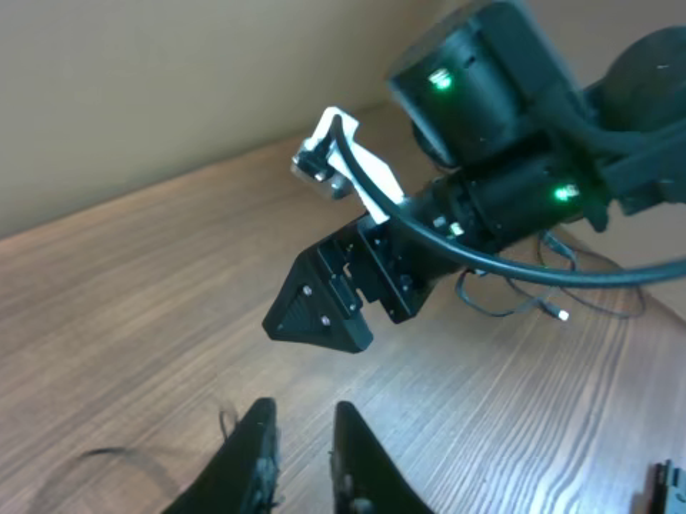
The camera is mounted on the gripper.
Of the two, the surface at <552, 419> and the surface at <283, 119>, the one nearest the camera is the surface at <552, 419>.
The surface at <366, 23> is at a depth of 79 cm.
The depth of the surface at <137, 149> is 57 cm.
The distance from the surface at <582, 411> to the surface at <283, 119> is 64 cm.
Comparing the surface at <582, 411> with the surface at <445, 494>, the object at greater depth is the surface at <582, 411>.
Measured from the camera, the surface at <519, 209> is 26 cm away.
